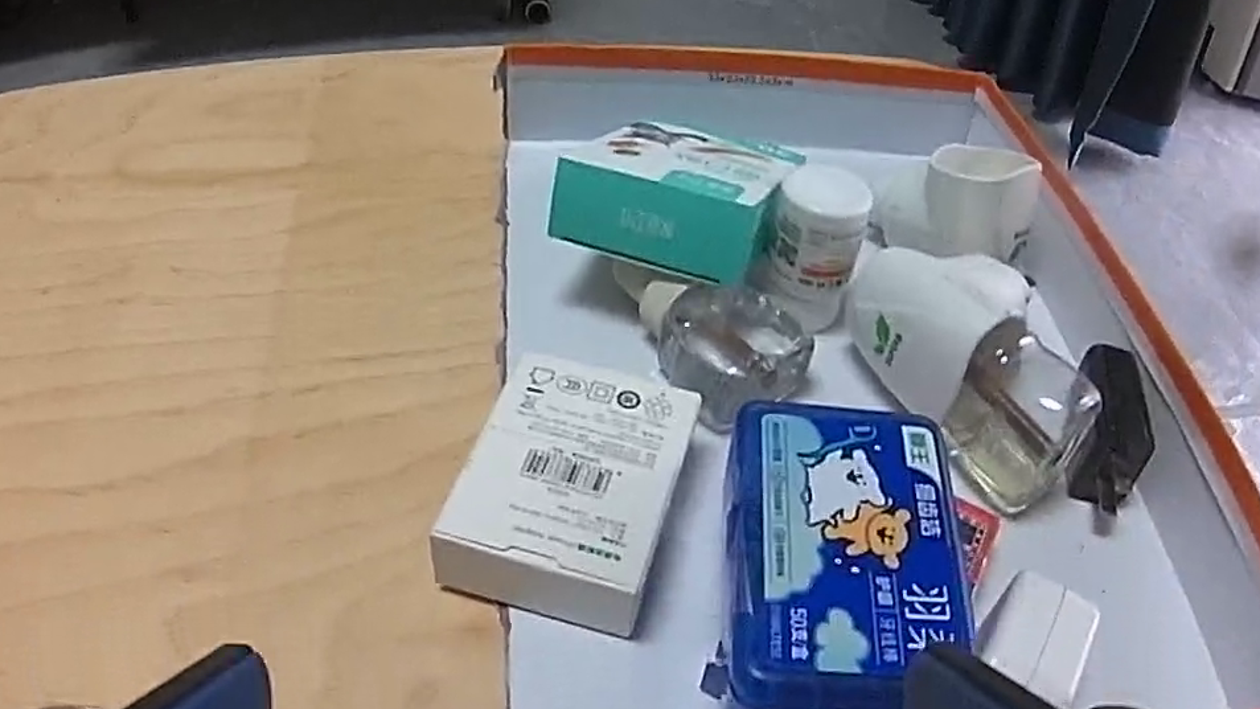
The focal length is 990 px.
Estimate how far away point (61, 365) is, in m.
0.336
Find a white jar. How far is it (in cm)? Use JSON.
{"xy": [821, 241], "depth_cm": 32.7}
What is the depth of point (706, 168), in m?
0.338
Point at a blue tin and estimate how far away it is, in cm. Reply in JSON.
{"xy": [854, 552], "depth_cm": 23.1}
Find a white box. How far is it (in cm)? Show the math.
Location: (563, 505)
Edge pixels: (467, 461), (666, 519)
Apparent size = sqrt((666 - 467)^2 + (519 - 461)^2) = 207 px
Actual size ≈ 5.8 cm
Distance = focal length * actual size / apparent size = 990 * 5.8 / 207 = 27.7 cm
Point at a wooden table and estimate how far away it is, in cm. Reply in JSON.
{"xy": [68, 347], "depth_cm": 34.3}
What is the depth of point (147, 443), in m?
0.312
